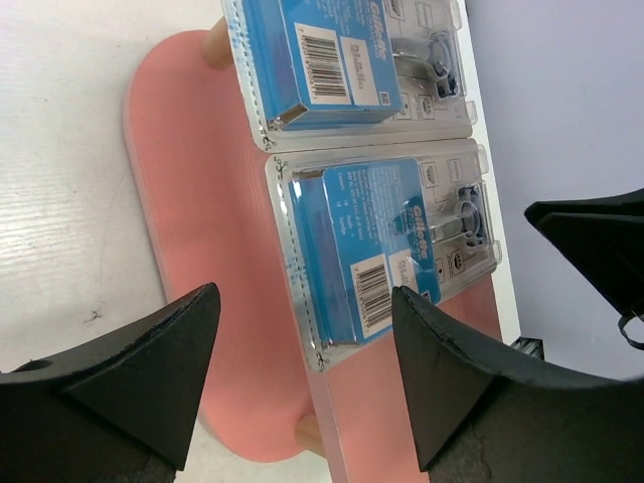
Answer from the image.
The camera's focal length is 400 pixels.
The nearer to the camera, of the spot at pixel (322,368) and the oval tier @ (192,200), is the spot at pixel (322,368).
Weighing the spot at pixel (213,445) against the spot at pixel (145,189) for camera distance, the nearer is the spot at pixel (145,189).
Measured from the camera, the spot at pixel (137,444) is 8 cm away.
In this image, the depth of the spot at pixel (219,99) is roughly 35 cm.
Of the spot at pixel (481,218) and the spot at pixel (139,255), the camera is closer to the spot at pixel (481,218).
